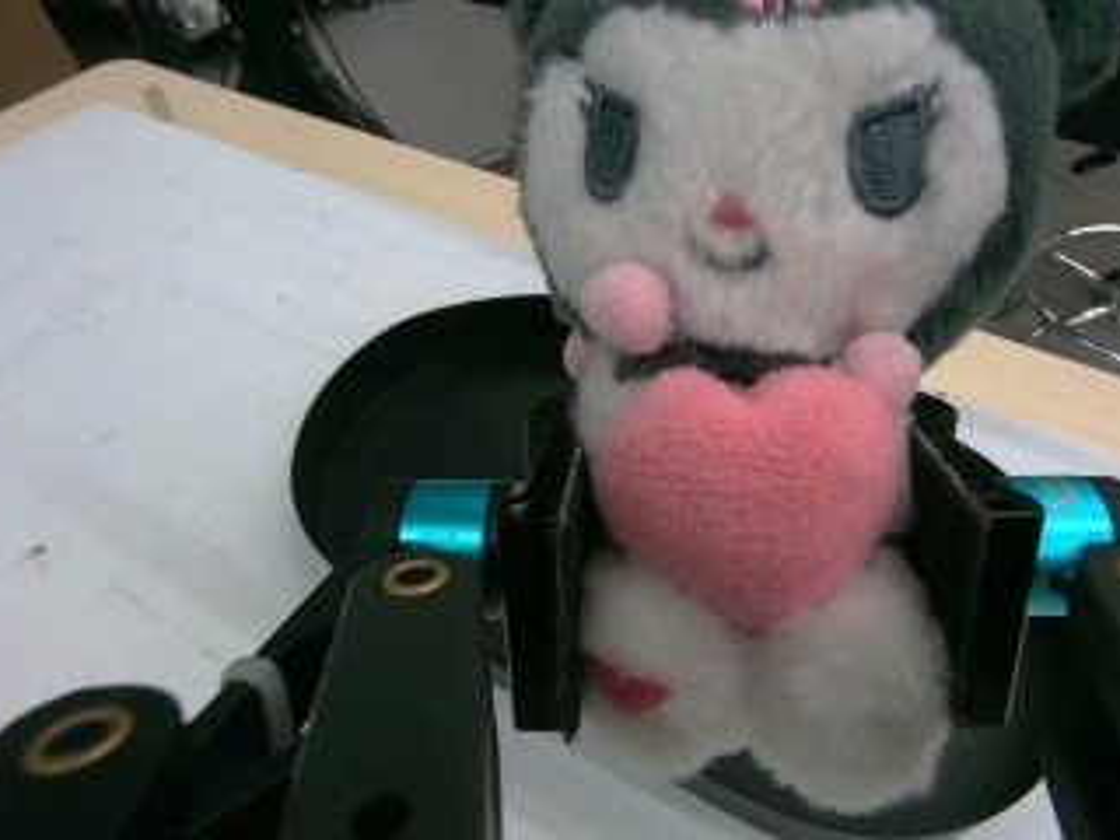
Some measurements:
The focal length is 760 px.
From the middle of the image, which direction, right or left, should a sideways sweep go so that it reaches the border having never met the pink heart? left
Splitting the photo down the middle, which half would be safe to throw away if the pink heart is needed, left or right? left
